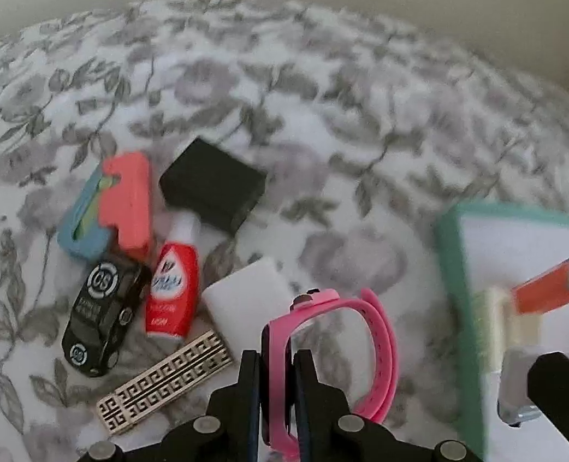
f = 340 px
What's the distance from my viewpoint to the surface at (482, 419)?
It's 5 in away.
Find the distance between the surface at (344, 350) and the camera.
7 in from the camera.
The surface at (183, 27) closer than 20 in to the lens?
Yep.
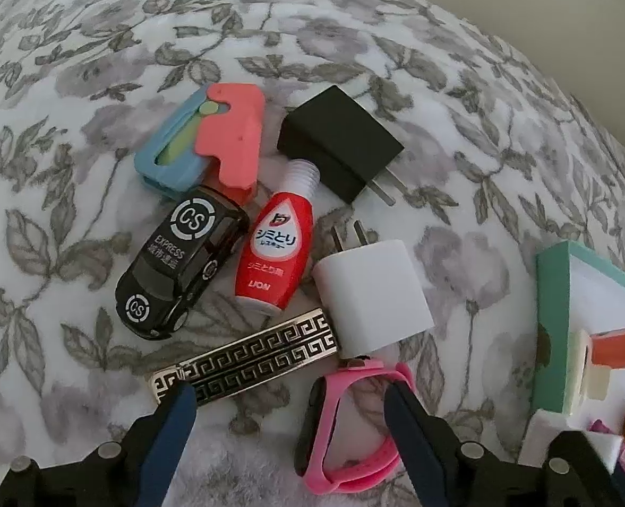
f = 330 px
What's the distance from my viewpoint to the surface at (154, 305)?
It's 5 in away.
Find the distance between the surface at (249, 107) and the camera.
6 in from the camera.
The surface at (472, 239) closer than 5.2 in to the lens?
Nope.
